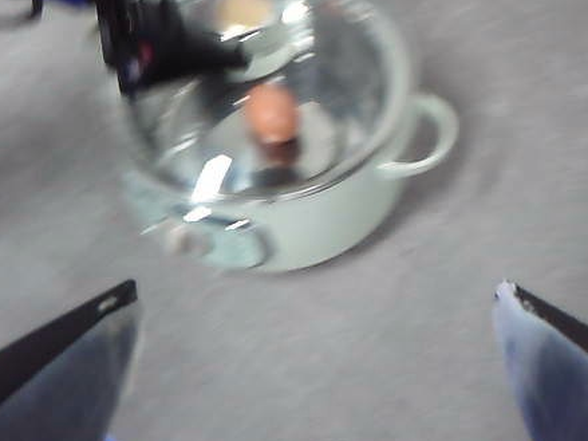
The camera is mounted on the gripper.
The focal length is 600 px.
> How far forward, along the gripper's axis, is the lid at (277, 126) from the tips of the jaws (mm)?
366
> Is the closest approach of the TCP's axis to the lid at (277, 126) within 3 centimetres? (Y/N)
N
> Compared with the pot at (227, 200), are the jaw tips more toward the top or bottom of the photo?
bottom
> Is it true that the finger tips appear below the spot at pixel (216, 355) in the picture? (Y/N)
N
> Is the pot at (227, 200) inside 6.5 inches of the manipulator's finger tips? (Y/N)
N
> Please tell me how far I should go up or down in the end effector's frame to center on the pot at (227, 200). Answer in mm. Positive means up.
-85
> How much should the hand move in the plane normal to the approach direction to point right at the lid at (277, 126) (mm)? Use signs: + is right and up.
(-34, -68)
